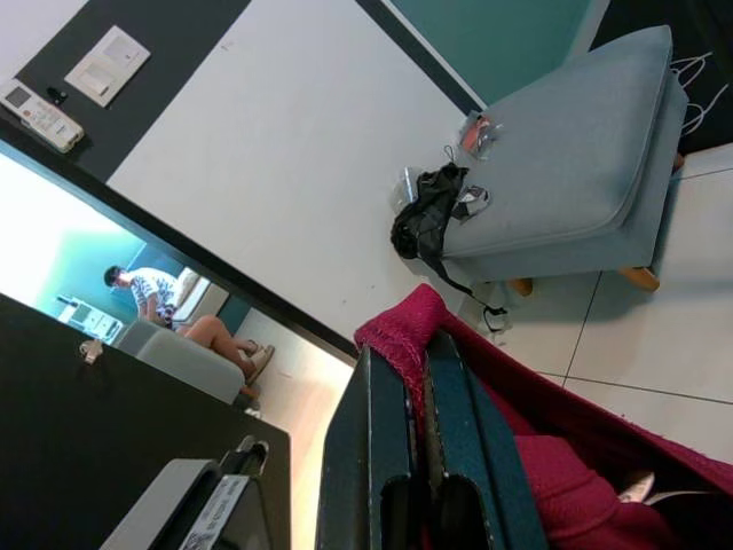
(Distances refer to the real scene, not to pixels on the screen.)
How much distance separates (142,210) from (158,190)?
5.3 centimetres

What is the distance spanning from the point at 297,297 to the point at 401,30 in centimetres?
79.8

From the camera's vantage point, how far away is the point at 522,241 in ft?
3.044

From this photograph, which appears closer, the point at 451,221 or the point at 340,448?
the point at 340,448

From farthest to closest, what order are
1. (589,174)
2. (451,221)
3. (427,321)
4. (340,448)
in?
(451,221)
(589,174)
(427,321)
(340,448)

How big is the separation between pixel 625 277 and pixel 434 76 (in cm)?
75.3

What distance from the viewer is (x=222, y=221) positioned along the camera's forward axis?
1.040 meters

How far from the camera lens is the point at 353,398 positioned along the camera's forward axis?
79 mm

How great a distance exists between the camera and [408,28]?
4.267 feet

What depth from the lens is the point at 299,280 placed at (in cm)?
112.1

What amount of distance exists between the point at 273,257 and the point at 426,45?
0.766 meters

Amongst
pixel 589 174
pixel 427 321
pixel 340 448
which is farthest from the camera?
pixel 589 174

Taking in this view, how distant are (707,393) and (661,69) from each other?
621 mm

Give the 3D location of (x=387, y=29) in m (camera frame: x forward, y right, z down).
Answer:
(1.268, 0.057, -0.655)

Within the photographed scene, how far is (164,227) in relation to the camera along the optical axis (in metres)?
0.996

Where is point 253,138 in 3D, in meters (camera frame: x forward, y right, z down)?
(1.079, -0.264, -0.303)

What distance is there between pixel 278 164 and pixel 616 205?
725mm

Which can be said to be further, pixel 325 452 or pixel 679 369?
pixel 679 369

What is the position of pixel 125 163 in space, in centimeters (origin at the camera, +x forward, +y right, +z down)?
(95.5, -50.0, -21.7)

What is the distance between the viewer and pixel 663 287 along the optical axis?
99.0 centimetres

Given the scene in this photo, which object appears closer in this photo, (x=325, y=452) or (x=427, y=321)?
(x=325, y=452)

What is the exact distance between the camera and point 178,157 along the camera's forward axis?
1002mm

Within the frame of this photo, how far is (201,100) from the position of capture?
3.373 feet
